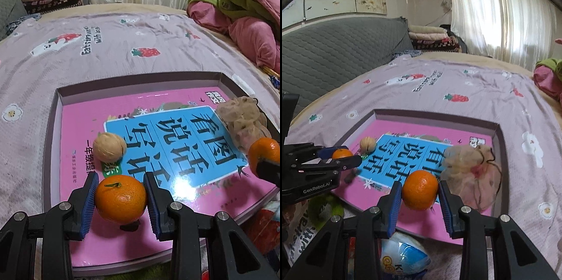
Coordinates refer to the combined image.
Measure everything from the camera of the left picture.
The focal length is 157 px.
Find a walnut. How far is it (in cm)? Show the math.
Pixel: (109, 147)
Opposite edges: (96, 138), (121, 157)
Apparent span = sqrt((121 - 96)^2 + (157 - 138)^2) = 31 px
Actual span: about 3.1 cm
Depth = focal length * actual span / apparent span = 157 * 3.1 / 31 = 15.7 cm
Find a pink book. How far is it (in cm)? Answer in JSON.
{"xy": [176, 139], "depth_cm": 18.1}
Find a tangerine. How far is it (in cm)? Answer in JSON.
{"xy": [121, 201], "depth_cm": 9.1}
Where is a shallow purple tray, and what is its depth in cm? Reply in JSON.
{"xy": [52, 124], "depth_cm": 17.4}
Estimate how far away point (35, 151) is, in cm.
17.2
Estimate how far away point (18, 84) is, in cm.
25.4
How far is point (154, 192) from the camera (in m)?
0.091
